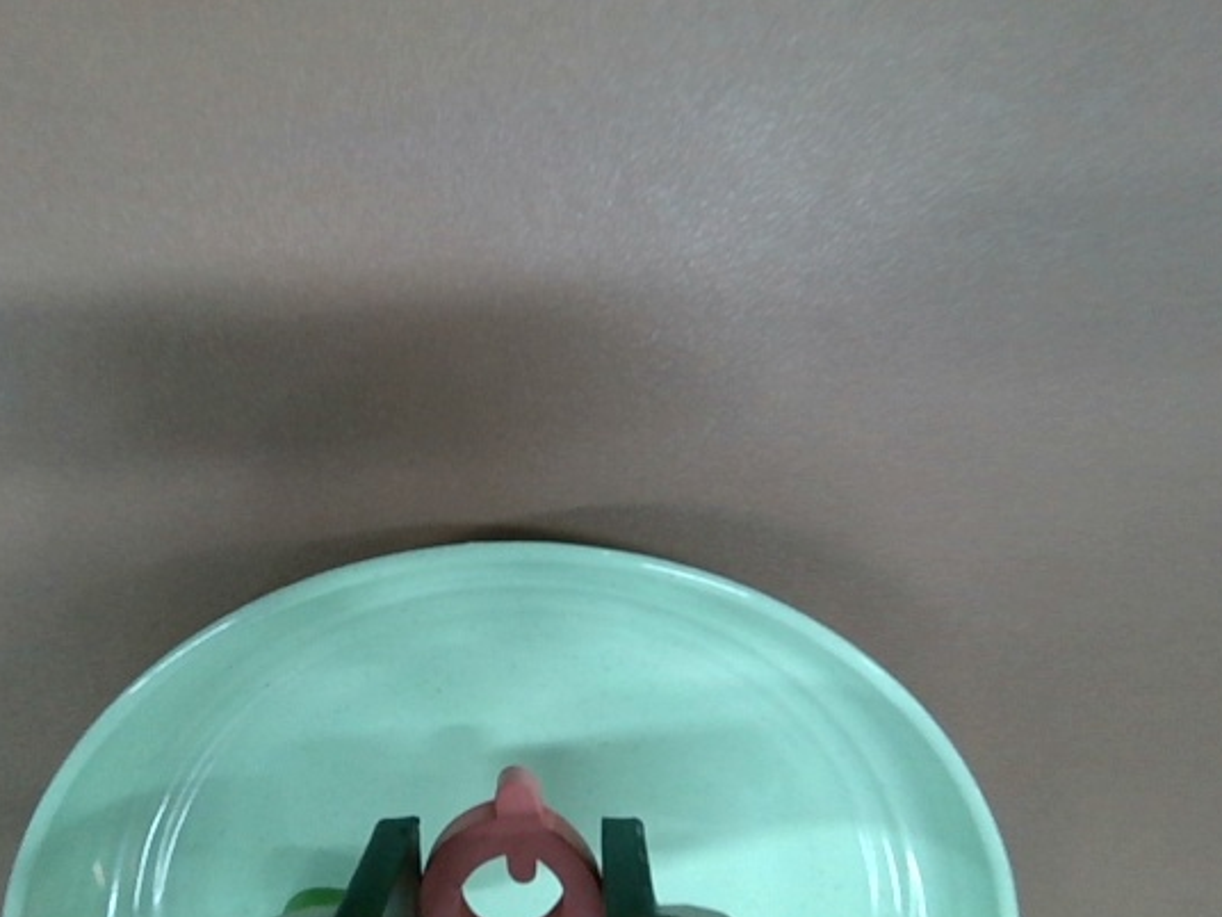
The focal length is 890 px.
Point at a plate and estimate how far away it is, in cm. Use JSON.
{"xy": [664, 694], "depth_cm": 17.8}
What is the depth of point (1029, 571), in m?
0.179
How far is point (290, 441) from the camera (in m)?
0.166
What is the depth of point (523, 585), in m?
0.165
